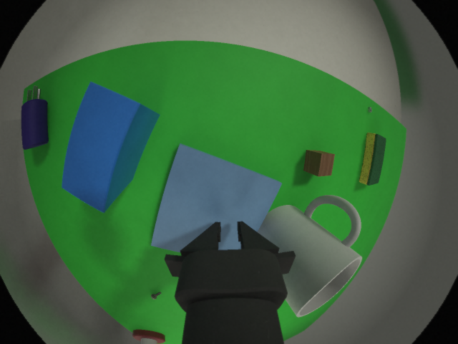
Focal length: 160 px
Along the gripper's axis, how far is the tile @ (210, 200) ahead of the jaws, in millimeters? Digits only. 6
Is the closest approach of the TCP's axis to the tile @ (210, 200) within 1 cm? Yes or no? No
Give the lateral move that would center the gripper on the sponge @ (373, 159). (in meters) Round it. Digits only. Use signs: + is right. +0.26
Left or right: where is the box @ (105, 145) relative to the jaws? left
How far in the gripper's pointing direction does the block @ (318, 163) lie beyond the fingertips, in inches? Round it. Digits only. 1
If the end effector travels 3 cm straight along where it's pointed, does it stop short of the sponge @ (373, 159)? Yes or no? Yes
